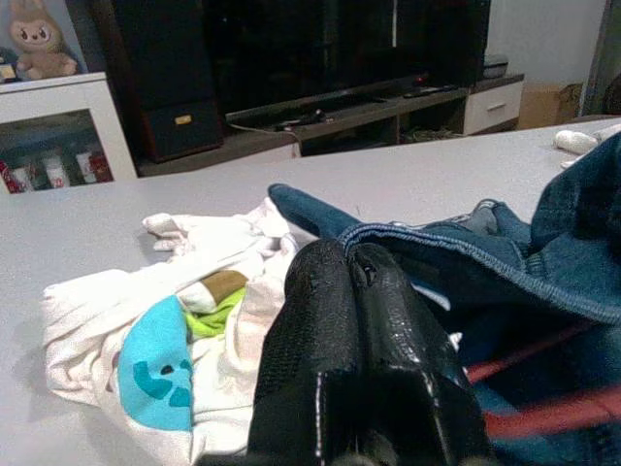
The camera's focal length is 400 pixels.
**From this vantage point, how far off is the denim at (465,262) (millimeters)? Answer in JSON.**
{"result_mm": 98}

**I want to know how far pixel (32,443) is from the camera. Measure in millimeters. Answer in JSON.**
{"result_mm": 228}

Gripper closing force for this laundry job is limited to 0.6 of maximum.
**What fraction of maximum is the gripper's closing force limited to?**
0.6 of maximum

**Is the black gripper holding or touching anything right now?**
The gripper is right by the clothes, but it's hard to tell from this view whether it is holding or touching any of them.

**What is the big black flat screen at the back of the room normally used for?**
Watching shows and videos

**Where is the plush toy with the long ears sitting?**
It is sitting on top of the white cabinet with the glass front.

